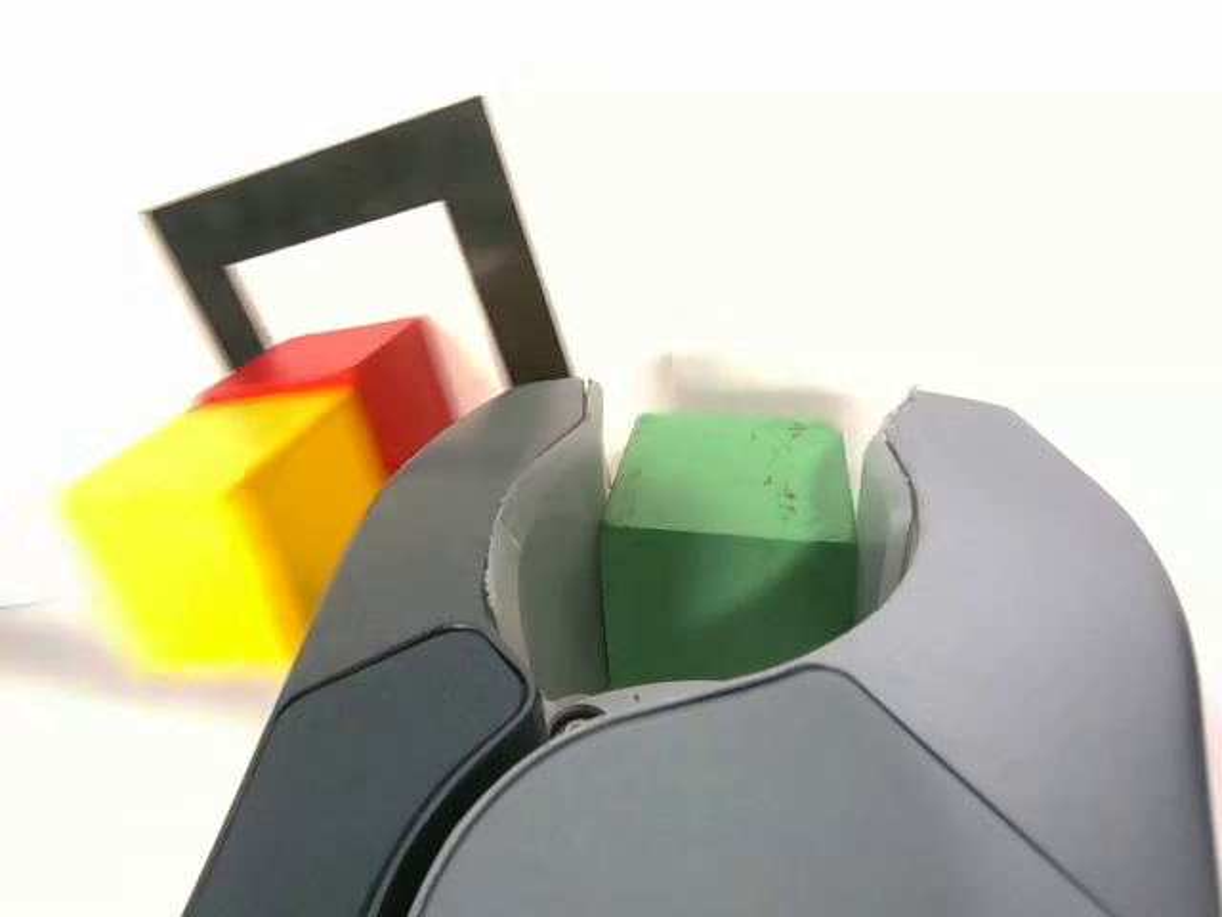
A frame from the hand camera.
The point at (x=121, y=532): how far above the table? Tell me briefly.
Relative to the table, the height of the point at (x=121, y=532) is 8.0 cm.
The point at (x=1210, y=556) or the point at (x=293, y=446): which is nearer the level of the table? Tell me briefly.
Of the point at (x=1210, y=556) and the point at (x=293, y=446), the point at (x=1210, y=556) is lower.
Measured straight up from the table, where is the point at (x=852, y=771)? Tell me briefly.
Relative to the table, the height of the point at (x=852, y=771) is 13.1 cm.
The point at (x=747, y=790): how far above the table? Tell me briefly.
Relative to the table, the height of the point at (x=747, y=790) is 13.4 cm.
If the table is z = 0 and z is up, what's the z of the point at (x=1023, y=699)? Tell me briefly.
The point at (x=1023, y=699) is 12.3 cm above the table.
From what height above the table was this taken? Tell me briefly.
The camera is 17.1 cm above the table.
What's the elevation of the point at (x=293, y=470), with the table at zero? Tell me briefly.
Measured up from the table, the point at (x=293, y=470) is at 6.5 cm.
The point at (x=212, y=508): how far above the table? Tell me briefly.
Relative to the table, the height of the point at (x=212, y=508) is 8.0 cm.
